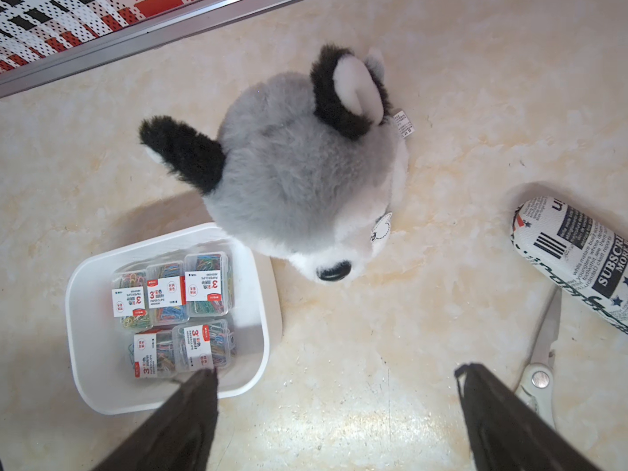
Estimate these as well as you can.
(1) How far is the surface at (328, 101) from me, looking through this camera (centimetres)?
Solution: The camera is 12.5 cm from the surface at (328, 101).
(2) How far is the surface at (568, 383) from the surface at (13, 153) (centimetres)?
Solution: Best guess: 79.5 cm.
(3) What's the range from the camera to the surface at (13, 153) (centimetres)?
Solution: Estimated at 50.0 cm.
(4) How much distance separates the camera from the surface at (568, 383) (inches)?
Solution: 11.0 in or so.
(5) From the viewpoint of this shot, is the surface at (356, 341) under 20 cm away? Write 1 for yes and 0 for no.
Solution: 0
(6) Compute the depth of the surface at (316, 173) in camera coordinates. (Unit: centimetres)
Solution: 13.5 cm, roughly.
